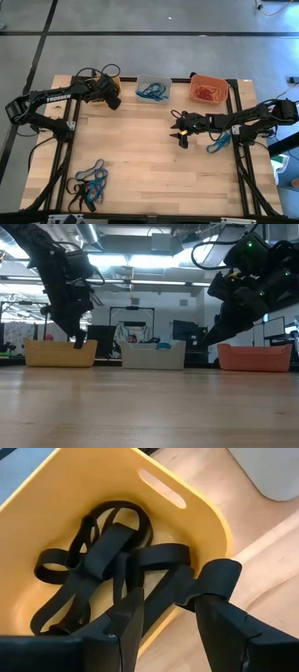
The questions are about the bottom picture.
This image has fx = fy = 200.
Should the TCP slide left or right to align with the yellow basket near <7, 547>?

Left

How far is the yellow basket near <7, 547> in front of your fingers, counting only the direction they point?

2.0 in

